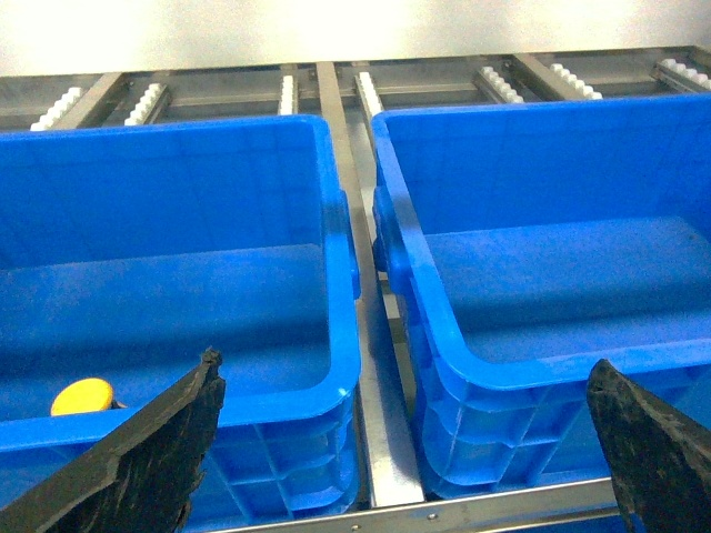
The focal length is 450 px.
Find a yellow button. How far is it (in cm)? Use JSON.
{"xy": [83, 396], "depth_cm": 30.4}
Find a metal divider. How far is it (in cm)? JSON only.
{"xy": [373, 366], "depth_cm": 39.7}
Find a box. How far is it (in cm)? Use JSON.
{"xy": [333, 222], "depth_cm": 31.4}
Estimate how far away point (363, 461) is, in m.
0.345
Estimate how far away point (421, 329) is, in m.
0.287
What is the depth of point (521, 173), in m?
0.505
